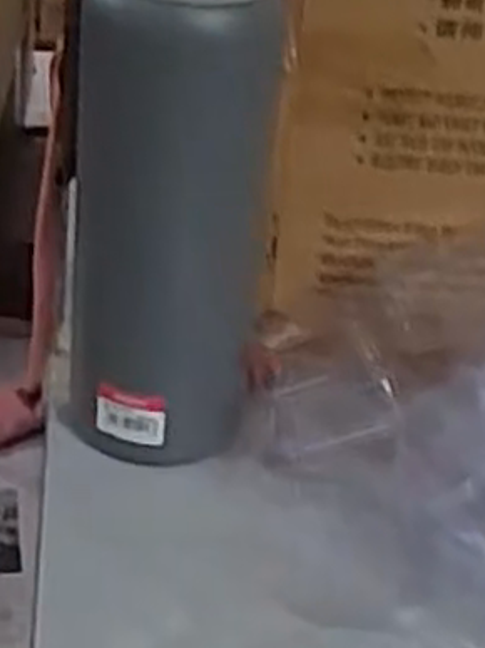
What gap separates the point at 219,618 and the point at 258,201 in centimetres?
18.4

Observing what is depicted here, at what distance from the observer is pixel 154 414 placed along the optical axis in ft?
1.790

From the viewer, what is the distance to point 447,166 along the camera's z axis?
58.0 cm

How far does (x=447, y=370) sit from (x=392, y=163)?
10.9cm

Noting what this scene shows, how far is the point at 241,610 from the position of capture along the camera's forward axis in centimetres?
49.4

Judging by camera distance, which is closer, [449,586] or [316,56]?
[449,586]

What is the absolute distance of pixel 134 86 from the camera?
0.499 m

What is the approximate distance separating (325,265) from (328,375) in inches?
3.27

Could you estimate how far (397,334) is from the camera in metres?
0.562

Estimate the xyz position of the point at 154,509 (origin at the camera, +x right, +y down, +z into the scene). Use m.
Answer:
(-0.039, 0.083, 0.548)

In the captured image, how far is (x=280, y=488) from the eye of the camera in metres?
0.552

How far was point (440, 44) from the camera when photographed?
1.799 feet

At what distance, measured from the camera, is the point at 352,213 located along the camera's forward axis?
59.6 cm

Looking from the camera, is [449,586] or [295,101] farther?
[295,101]

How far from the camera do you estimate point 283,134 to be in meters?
0.584

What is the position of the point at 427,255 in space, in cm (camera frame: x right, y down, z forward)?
(9.1, -3.4, 60.3)

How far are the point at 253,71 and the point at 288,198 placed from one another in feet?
0.402

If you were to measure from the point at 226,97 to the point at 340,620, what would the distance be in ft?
0.707

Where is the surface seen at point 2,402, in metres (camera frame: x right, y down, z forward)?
(-0.227, 0.074, 1.153)

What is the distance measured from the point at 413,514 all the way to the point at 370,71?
20.1cm
